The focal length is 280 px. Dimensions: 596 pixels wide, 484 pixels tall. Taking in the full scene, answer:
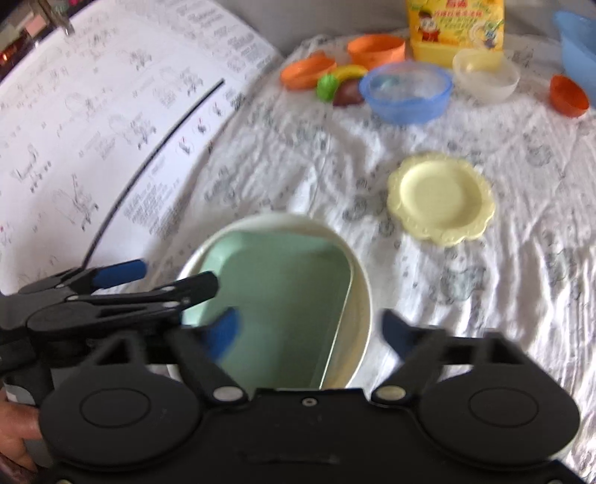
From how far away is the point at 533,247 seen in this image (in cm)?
17.5

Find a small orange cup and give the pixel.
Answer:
(568,95)

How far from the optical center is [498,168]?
0.220 metres

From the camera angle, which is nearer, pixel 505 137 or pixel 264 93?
pixel 505 137

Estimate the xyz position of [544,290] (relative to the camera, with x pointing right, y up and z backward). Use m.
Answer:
(0.184, -0.034, -0.156)

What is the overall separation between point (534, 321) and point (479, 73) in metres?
0.348

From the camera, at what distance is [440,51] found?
29.8 centimetres

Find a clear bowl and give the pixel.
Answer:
[486, 75]

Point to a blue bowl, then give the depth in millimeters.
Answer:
[406,91], 307 millimeters

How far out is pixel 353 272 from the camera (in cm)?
19.8

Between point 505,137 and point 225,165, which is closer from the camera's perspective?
point 505,137

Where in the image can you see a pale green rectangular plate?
(276, 298)

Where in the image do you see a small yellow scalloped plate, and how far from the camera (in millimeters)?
[441,199], 222 millimeters

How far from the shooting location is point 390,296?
198mm

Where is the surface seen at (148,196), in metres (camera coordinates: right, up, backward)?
(-0.237, 0.074, -0.357)

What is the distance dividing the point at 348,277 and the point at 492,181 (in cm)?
16.8

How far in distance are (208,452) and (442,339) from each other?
0.075m

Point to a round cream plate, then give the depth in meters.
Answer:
(361, 298), 0.186 meters

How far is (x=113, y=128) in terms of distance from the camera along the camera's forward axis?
0.331 metres

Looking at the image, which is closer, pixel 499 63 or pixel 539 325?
pixel 539 325

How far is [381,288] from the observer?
0.671 ft

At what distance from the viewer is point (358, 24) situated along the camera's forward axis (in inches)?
16.92

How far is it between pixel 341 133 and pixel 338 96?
0.065 m
